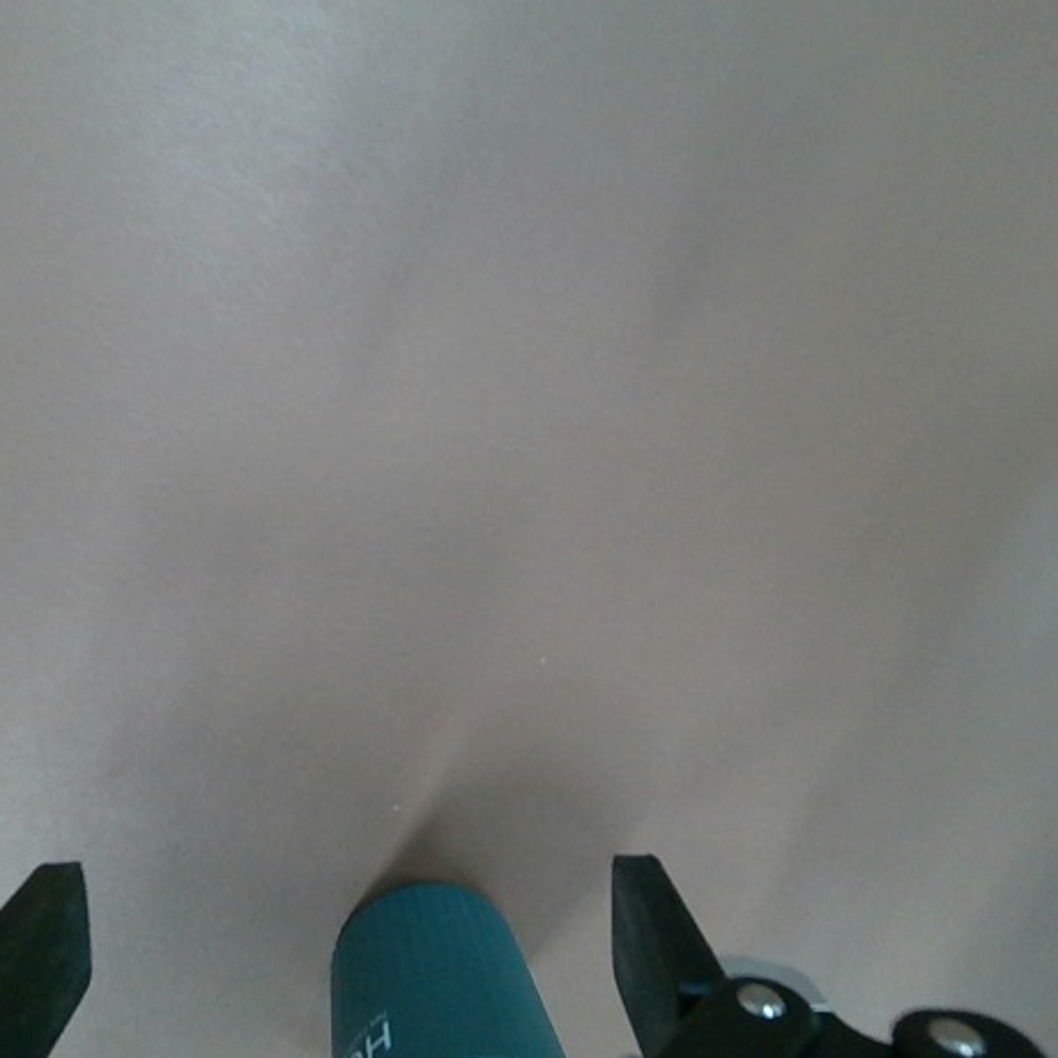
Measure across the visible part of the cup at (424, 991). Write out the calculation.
Physical span ~ 7.3 cm
Edges: (332, 991), (537, 991)
Span in pixels = 537 - 332 = 205 px
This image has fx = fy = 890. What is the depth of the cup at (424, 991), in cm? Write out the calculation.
Depth = focal length * physical span / span in pixels = 890 * 7.3 / 205 = 31.7 cm
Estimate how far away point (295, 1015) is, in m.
0.359
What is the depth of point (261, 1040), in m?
0.360
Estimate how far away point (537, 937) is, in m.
0.367
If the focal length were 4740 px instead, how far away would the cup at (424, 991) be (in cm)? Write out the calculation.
Depth = focal length * physical span / span in pixels = 4740 * 7.3 / 205 = 168.8 cm
